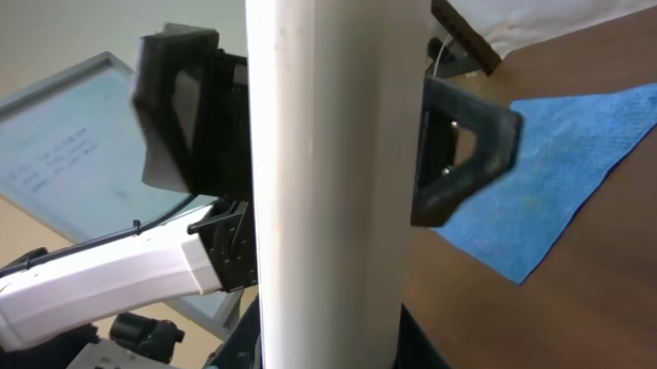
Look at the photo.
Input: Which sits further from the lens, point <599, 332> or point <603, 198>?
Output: point <603, 198>
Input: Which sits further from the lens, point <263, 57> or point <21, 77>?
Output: point <21, 77>
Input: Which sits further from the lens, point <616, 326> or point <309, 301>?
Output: point <616, 326>
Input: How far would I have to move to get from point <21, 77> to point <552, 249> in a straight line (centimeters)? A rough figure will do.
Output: 159 centimeters
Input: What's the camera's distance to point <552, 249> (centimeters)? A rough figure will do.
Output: 42 centimeters
